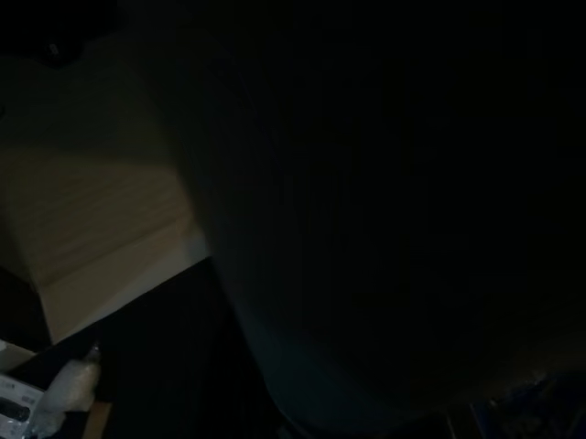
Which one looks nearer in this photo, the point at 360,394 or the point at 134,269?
the point at 360,394

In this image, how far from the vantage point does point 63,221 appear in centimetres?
99.2

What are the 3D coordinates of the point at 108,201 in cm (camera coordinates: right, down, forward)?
(-51.7, -4.9, 102.6)

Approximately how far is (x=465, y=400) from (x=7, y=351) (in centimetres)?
93.8

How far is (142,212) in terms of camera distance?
3.295 ft

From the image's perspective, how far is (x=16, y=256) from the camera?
937 mm

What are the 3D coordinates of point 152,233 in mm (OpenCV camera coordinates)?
(-371, 38, 967)

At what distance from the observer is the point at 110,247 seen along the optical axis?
94.7 centimetres

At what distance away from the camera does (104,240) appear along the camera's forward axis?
959mm

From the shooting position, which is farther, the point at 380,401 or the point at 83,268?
the point at 83,268

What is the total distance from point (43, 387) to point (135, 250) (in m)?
0.344

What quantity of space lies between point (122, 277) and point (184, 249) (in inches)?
6.34

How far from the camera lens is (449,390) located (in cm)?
9.5

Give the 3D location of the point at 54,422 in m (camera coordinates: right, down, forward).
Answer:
(-0.462, 0.394, 0.709)

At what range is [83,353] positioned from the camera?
2.617 ft

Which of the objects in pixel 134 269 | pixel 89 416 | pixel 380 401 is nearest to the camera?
pixel 380 401

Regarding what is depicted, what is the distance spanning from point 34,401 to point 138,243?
0.390 meters

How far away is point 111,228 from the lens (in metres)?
0.978

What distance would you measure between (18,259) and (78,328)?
0.905 feet

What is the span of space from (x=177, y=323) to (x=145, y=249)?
0.225 m

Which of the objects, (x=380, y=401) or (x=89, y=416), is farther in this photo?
(x=89, y=416)

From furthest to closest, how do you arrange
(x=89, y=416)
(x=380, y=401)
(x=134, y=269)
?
1. (x=134, y=269)
2. (x=89, y=416)
3. (x=380, y=401)

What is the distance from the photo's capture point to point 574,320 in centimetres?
10.5
